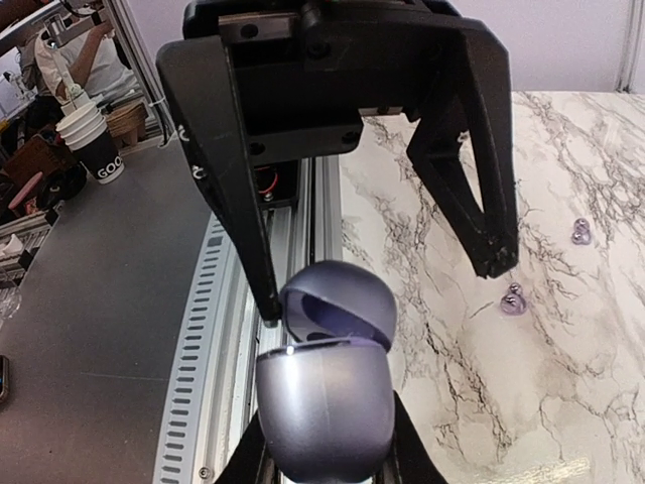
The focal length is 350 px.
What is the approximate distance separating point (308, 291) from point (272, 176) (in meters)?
0.384

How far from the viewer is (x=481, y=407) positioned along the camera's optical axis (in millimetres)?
221

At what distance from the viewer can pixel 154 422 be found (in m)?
0.262

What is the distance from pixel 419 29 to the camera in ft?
0.310

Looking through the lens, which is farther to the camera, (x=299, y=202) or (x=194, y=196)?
(x=194, y=196)

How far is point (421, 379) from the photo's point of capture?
0.249 metres

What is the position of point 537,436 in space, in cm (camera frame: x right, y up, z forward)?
(16.6, -14.5, 19.2)

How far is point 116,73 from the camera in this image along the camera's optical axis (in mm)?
1191

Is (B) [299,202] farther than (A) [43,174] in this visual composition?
No

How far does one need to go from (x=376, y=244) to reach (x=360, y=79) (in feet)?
0.796

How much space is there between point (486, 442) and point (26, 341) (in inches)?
21.59

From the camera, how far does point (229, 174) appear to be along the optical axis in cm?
8.2

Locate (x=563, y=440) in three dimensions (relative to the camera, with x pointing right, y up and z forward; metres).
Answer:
(0.186, -0.149, 0.183)

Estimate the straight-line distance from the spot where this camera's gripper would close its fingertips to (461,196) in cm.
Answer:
8.9

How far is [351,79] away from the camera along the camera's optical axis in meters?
0.121

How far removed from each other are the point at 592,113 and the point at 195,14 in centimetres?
64.1

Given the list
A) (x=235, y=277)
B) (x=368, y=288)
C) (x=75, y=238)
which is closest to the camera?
(x=368, y=288)

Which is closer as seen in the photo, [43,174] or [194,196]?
[194,196]

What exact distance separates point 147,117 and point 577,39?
94.0cm

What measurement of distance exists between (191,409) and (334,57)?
288mm

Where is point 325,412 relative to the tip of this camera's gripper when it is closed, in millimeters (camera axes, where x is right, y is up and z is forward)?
(1, 23, -40)

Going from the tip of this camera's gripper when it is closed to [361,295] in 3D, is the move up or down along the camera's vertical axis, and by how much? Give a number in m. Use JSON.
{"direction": "up", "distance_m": 0.039}

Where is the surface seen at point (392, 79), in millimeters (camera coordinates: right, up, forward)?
(30, 62, 123)

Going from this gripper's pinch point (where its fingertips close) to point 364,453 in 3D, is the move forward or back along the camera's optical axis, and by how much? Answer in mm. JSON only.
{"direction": "back", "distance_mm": 41}

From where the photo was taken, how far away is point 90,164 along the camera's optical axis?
0.546 meters

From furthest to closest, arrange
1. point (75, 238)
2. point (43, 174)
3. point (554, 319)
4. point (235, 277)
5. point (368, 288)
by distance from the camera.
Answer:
point (43, 174), point (75, 238), point (235, 277), point (554, 319), point (368, 288)

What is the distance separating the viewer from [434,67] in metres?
0.109
